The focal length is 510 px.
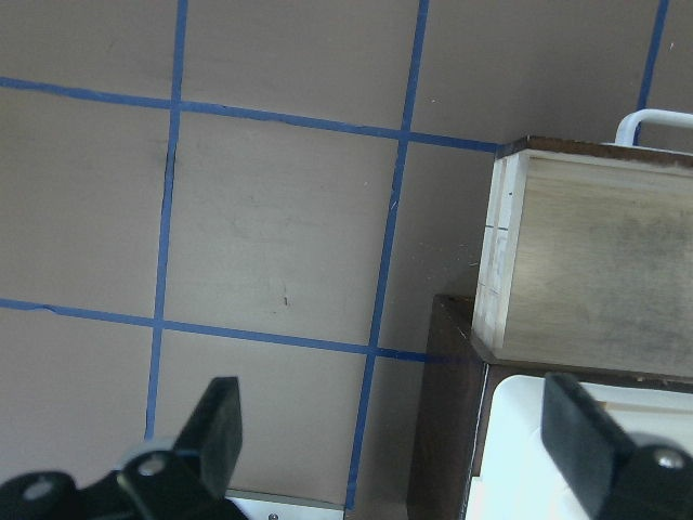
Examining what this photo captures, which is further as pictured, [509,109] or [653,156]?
[509,109]

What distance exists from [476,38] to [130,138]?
1.224 ft

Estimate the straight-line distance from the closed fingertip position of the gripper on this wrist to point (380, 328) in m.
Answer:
0.405

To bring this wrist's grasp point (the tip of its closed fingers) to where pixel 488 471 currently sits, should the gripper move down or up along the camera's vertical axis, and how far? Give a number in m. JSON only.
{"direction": "down", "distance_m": 0.108}

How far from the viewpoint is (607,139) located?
0.531 metres

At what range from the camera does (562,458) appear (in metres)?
0.129

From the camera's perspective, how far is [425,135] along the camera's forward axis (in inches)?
20.88

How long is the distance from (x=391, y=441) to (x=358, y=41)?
0.438 m

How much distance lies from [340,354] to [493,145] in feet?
0.918

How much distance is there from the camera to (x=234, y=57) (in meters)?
0.518

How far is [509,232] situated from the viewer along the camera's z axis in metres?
0.374

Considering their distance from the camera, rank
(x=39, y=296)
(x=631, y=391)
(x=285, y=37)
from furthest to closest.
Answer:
1. (x=39, y=296)
2. (x=285, y=37)
3. (x=631, y=391)

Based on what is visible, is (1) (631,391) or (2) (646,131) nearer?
(1) (631,391)

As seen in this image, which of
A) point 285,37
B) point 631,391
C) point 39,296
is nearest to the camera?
point 631,391

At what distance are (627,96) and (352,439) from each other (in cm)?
47.6

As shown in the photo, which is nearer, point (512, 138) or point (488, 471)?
point (488, 471)

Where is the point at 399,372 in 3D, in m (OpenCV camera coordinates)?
(0.049, 0.128, 0.569)

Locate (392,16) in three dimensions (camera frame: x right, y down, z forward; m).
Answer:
(0.038, -0.245, 0.512)

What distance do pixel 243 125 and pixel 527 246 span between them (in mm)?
310

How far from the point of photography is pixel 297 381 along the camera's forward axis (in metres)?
0.571

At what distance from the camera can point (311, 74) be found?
521mm

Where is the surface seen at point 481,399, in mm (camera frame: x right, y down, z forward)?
(87, 97, 350)

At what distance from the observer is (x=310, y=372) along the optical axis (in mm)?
569

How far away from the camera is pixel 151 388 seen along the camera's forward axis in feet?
1.876

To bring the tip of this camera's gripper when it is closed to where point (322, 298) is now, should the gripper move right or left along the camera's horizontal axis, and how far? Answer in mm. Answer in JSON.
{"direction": "left", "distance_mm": 48}

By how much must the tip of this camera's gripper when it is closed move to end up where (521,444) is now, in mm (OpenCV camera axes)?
(89, 74, 146)

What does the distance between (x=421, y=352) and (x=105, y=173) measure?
39.2cm
